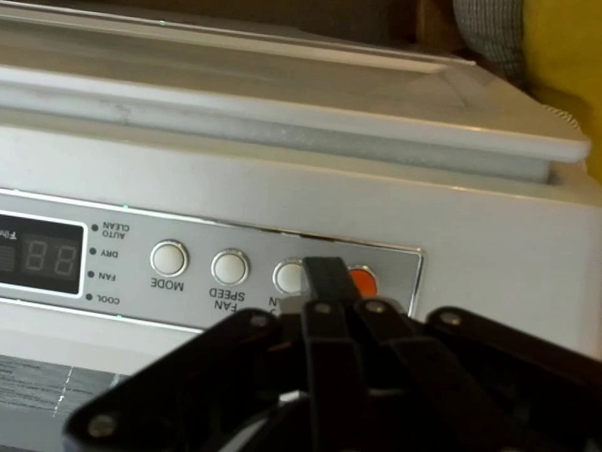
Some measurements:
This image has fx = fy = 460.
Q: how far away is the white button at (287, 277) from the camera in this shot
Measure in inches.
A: ~7.5 inches.
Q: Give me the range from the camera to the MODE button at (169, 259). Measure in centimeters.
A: ~19.1 centimeters.
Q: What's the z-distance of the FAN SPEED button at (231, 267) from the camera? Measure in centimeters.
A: ~19.0 centimeters.
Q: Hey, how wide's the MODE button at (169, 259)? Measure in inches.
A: ~0.6 inches.
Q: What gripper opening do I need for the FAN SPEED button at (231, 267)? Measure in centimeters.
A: ~1.6 centimeters.
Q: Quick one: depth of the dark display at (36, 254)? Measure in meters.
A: ~0.195 meters.
